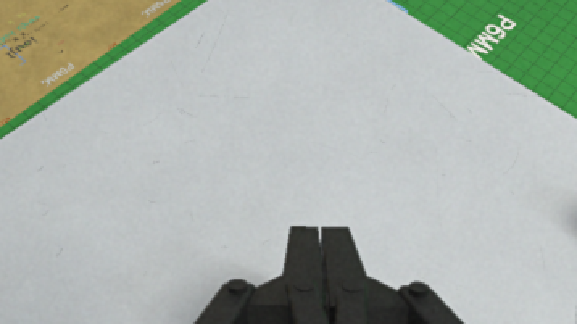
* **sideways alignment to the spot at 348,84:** 2.6 centimeters right.
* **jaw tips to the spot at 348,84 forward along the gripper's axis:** 19.5 centimeters.
